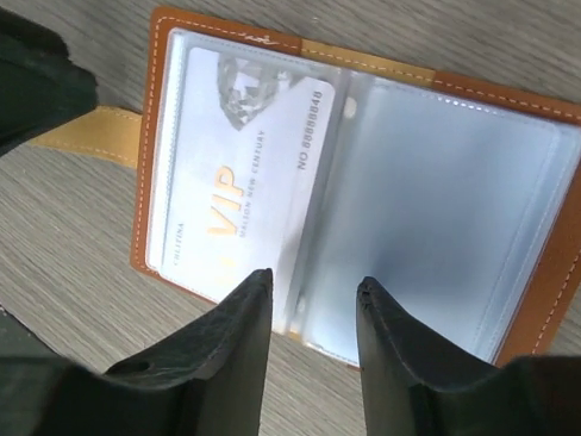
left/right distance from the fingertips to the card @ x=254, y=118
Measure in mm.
Left by 19 mm.
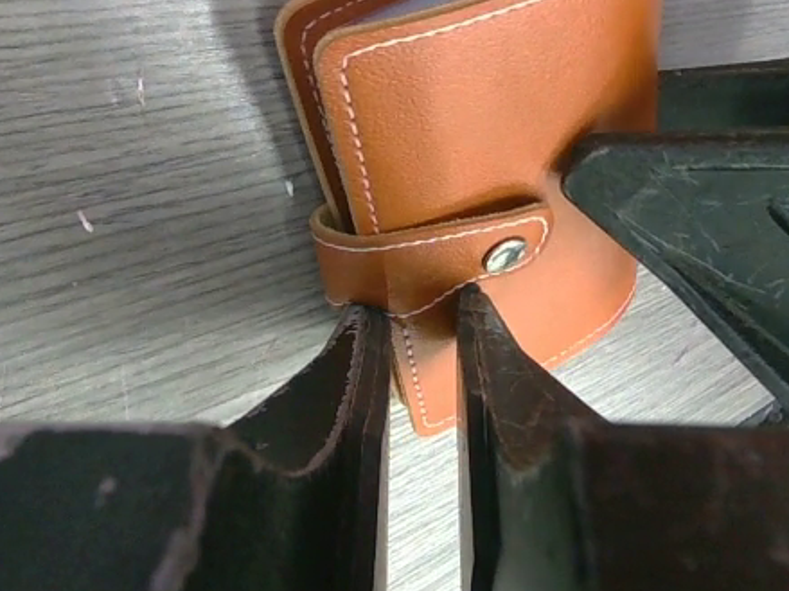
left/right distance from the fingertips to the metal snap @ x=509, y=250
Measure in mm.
Right by 17 mm.
